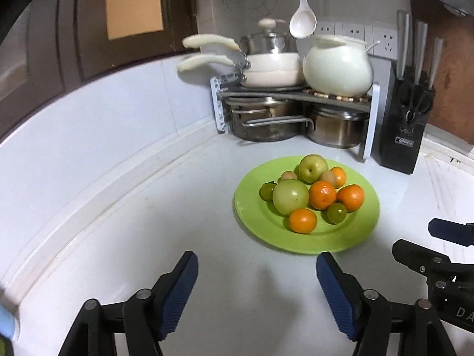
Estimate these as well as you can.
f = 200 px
Suppose a light puff of air blows the orange at (x=322, y=191) slightly toward the camera's left. Do the orange at (x=322, y=191) and the black knife block at (x=400, y=144) end up closer together or further apart?
Answer:
further apart
If this photo were turned upside down, would the orange at (x=322, y=191) show up to the left or right of the black knife block at (x=400, y=144)?
Answer:
right
